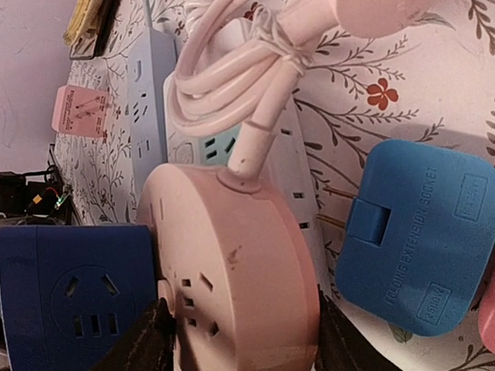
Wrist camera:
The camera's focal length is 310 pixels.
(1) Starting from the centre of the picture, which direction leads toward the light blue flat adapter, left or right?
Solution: Right.
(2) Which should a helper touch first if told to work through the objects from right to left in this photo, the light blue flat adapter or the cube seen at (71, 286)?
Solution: The light blue flat adapter.
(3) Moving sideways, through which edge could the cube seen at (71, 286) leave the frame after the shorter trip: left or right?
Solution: Left.
